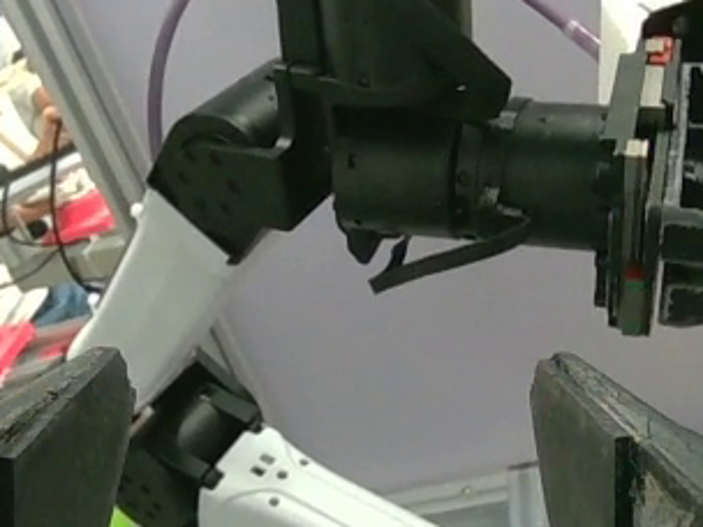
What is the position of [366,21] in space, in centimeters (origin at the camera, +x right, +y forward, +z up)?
(0.5, 32.3, 8.6)

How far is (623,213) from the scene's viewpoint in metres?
0.302

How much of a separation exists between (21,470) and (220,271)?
12.29 inches

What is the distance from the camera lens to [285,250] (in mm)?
760

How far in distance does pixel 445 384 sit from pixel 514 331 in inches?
3.20

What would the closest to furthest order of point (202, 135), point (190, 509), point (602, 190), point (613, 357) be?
point (602, 190) < point (202, 135) < point (190, 509) < point (613, 357)

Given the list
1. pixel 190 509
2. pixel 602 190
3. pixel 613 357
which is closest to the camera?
pixel 602 190

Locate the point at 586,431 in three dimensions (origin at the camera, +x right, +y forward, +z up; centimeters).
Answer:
(2.9, 11.0, -2.0)

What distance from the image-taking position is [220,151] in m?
0.370

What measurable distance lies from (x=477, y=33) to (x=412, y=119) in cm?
33.1

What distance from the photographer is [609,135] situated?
0.305 metres

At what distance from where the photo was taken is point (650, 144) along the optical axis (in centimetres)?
32.1

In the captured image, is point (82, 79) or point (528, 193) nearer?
point (528, 193)

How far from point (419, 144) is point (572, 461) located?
0.239 meters

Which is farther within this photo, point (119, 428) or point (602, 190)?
point (602, 190)

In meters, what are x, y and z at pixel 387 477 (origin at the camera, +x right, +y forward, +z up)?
(0.034, 0.854, -0.200)

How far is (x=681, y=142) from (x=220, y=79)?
0.455 metres

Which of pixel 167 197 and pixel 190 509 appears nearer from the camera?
pixel 167 197

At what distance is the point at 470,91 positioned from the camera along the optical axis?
33.4cm

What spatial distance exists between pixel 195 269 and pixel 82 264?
53.4 cm

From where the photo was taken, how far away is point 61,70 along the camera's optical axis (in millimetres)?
698

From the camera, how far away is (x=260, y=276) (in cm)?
77.5

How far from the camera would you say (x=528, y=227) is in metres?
0.338
